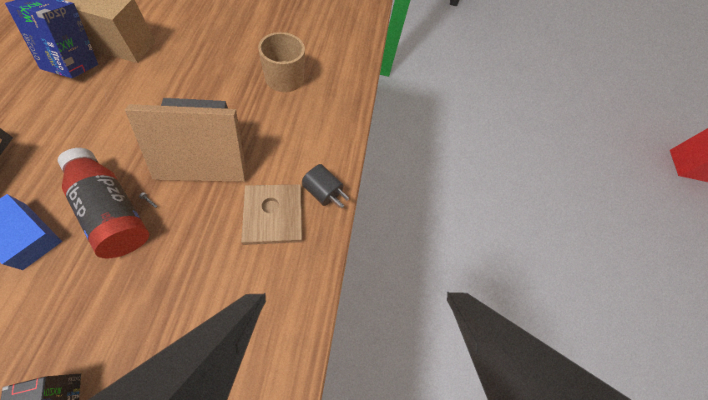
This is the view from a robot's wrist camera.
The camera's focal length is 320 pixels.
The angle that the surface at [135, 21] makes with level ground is 90 deg.
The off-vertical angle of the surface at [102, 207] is 77 deg.
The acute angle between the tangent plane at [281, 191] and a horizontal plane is 0 deg.
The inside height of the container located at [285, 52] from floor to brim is 4.1 centimetres.
